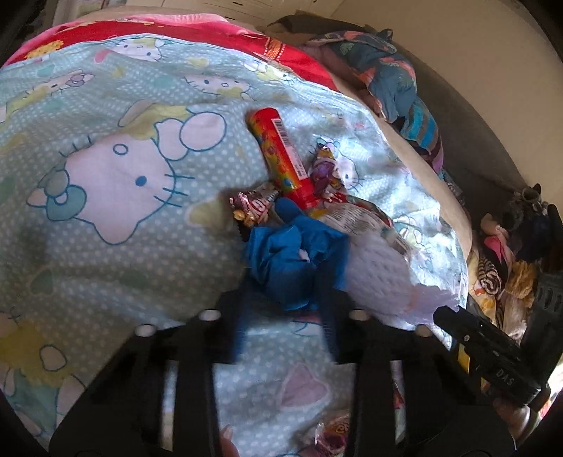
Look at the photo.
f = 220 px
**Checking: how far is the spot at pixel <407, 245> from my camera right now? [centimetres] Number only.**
17.1

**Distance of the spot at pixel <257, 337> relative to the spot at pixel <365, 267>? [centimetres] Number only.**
7.8

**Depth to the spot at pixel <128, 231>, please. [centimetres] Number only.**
10.3

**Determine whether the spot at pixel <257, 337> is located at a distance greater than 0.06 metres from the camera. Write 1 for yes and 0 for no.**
1

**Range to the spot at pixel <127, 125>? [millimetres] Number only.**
106

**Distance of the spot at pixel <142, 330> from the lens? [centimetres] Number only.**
6.5

